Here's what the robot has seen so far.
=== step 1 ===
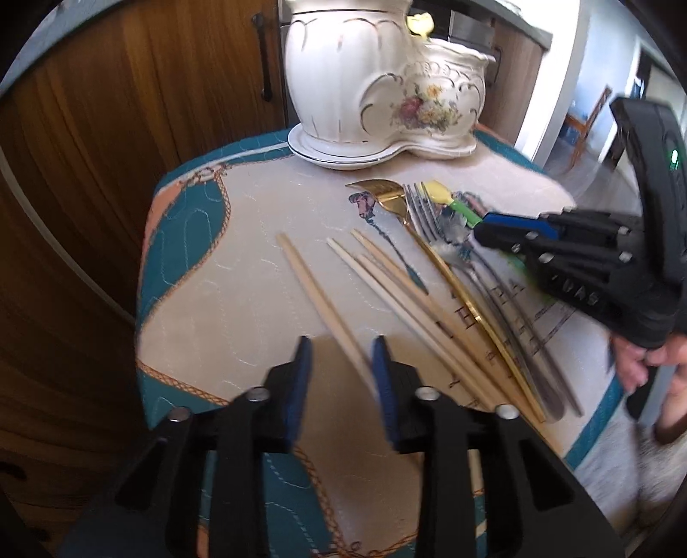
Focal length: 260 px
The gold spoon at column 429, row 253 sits 162 mm from the camera.
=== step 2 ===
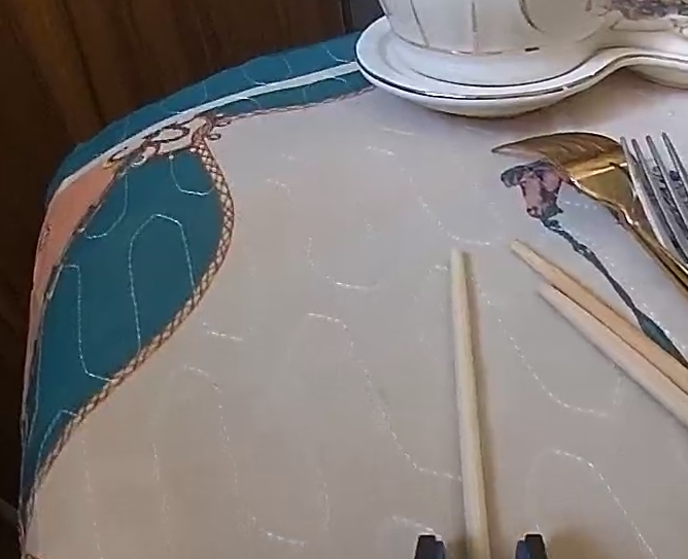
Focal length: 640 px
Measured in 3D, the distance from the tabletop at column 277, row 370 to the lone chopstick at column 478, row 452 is 58 mm.
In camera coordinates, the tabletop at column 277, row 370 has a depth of 166 mm.
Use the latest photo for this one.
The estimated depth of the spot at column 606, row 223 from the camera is 184 mm.
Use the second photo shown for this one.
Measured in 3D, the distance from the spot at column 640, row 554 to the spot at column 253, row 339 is 114 mm.
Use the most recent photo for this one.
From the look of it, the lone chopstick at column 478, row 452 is 138 mm from the camera.
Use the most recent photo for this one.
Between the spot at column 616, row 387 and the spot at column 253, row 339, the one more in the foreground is the spot at column 616, row 387.
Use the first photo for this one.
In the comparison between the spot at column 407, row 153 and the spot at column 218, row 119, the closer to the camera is the spot at column 407, row 153.
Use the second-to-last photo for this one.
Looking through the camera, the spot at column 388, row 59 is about 122 mm away.
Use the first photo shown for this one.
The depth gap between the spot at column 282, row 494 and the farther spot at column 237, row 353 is 38 mm.
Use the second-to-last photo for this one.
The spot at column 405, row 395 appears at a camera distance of 80 mm.
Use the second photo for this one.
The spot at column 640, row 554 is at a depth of 112 mm.
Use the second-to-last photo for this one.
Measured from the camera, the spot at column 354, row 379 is 122 mm away.
